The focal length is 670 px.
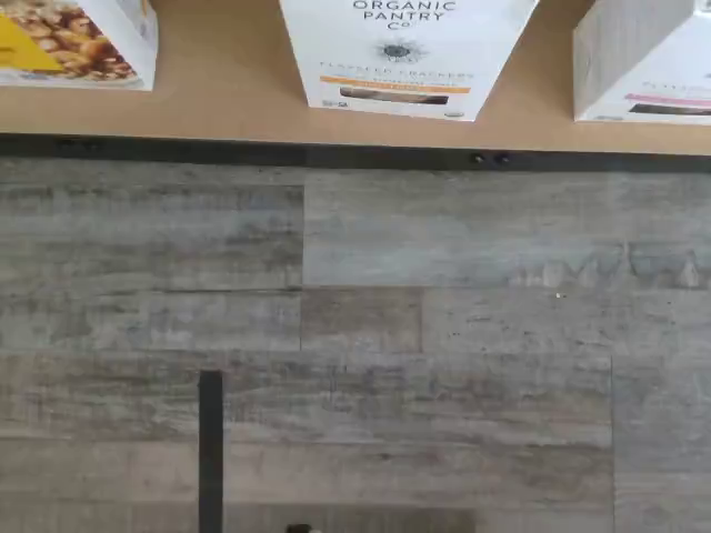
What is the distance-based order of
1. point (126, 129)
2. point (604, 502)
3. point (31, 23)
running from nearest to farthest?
point (31, 23)
point (126, 129)
point (604, 502)

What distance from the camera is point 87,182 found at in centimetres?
55.2

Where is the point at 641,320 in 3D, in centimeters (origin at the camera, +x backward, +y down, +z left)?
(-53.9, 3.3, -22.2)

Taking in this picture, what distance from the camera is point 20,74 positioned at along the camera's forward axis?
1.484 ft

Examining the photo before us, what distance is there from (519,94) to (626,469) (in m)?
0.30

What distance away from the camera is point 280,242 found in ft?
1.80

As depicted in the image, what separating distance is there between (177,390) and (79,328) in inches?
3.69

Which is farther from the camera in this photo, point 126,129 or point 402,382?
point 402,382

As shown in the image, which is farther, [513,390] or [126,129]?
[513,390]

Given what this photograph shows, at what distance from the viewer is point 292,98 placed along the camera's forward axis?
1.576ft

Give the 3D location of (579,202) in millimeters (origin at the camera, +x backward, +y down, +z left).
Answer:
(-548, -62, -175)

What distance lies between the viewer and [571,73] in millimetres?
481

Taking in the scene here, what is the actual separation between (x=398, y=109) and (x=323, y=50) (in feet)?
0.34

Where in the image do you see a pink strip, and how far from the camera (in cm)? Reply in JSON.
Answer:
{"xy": [673, 101], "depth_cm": 42.4}

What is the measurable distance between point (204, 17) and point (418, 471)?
14.89 inches

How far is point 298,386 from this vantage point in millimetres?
538

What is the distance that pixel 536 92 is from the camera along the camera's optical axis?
1.577 ft

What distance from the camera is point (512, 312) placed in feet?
1.77
